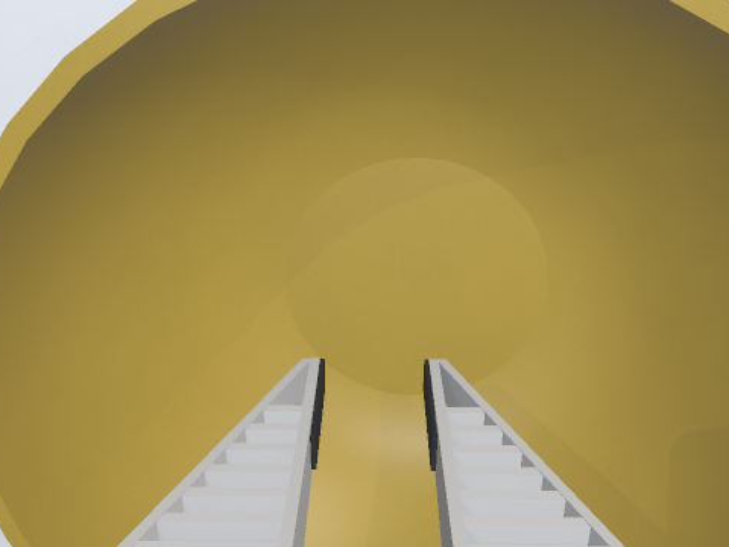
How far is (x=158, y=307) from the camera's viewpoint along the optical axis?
15.5 centimetres

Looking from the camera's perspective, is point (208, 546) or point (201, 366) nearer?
point (208, 546)

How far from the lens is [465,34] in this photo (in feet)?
0.414

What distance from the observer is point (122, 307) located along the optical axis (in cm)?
14.8

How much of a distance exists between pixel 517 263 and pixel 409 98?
4.2 cm

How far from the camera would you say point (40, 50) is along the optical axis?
0.499ft

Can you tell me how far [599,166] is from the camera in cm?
14.5

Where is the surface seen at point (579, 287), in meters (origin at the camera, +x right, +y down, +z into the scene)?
(0.045, 0.003, 0.161)

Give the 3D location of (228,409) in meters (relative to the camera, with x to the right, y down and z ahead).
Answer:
(-0.030, 0.030, 0.169)

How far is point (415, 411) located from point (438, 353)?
0.016 meters

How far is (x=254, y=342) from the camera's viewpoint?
170 mm

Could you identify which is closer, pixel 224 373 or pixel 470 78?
pixel 470 78

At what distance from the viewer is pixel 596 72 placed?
4.95 inches

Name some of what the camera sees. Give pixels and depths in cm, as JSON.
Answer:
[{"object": "bowl", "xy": [407, 230], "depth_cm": 15.9}]

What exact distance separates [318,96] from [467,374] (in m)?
0.071

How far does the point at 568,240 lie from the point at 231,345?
2.96 inches

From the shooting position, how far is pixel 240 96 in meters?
0.134
